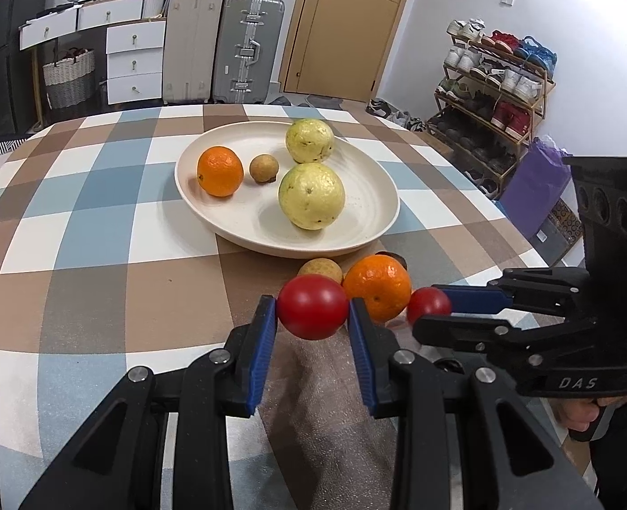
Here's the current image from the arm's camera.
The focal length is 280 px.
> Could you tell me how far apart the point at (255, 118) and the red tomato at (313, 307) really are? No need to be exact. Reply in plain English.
I get 37 cm.
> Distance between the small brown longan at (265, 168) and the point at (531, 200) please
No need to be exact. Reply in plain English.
151 cm or so.
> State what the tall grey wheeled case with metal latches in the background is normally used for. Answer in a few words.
carrying belongings when travelling
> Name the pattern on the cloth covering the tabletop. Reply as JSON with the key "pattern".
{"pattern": "checkered"}
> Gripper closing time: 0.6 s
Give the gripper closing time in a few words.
0.6 s
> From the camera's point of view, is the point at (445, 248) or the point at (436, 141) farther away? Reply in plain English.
The point at (436, 141) is the more distant one.
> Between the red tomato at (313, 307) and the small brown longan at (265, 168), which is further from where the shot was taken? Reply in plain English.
I think the small brown longan.
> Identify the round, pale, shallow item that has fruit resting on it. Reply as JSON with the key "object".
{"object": "plate"}
